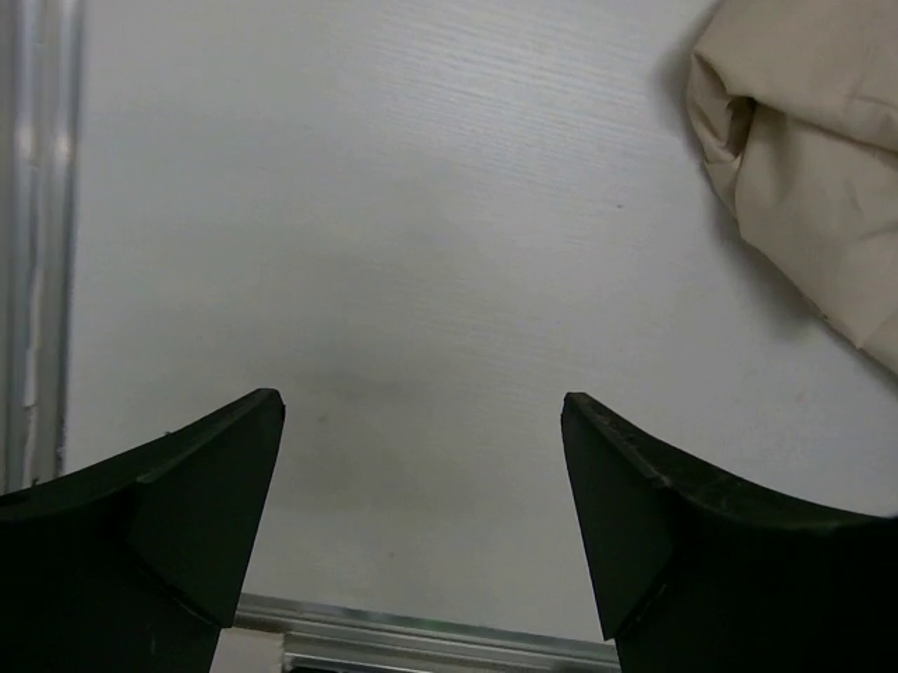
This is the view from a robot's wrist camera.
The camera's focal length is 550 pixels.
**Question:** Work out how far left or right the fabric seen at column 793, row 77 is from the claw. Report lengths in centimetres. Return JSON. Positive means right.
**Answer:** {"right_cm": 17.4}

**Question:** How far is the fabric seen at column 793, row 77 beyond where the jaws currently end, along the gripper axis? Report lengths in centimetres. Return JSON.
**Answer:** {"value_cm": 18.2}

